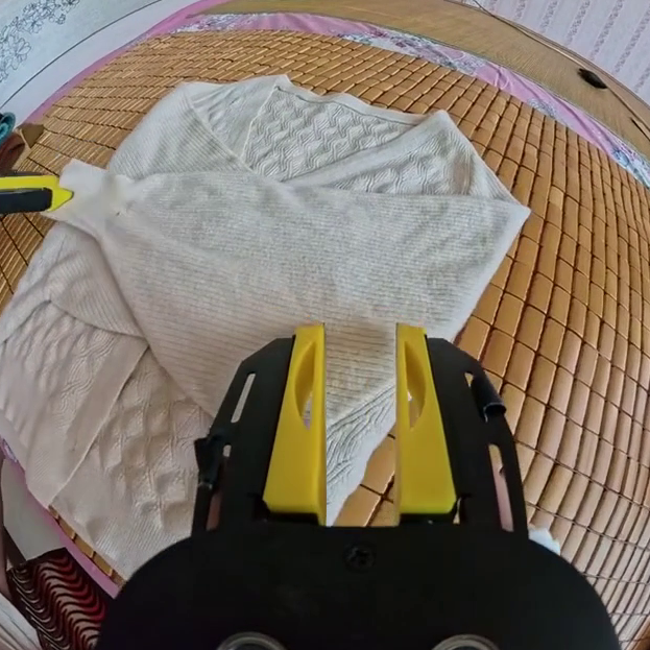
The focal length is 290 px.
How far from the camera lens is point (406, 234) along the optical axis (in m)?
0.27

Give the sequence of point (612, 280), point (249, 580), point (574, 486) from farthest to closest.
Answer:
point (612, 280) → point (574, 486) → point (249, 580)

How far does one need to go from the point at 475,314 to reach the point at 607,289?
8.12 inches

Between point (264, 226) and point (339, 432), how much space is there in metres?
0.20

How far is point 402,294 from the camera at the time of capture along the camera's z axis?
9.55 inches

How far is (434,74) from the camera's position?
406 mm

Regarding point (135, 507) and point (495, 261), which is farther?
point (495, 261)

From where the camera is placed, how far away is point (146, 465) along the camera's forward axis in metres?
0.20

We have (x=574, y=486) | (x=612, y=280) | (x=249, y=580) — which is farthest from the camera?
(x=612, y=280)

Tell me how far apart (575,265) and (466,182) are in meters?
0.16

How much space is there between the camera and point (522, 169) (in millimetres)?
310

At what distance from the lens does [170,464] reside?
198 millimetres

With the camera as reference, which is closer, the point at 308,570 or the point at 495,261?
the point at 308,570

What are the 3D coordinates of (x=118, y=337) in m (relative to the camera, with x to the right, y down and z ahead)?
(-0.186, 0.011, 0.230)

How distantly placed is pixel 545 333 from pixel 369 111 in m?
0.36

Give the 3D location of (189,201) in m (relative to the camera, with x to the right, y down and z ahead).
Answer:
(-0.148, -0.130, 0.284)

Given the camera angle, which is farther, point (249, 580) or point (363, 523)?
point (363, 523)

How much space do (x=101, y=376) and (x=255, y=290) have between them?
160 millimetres

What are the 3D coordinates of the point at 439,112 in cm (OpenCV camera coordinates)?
(14.9, -29.2, 31.9)

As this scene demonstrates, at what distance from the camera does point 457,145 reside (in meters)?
0.30

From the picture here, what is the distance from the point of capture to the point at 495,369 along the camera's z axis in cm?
22.2

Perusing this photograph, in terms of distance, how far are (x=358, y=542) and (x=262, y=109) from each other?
473mm

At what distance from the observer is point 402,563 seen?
4.1 cm
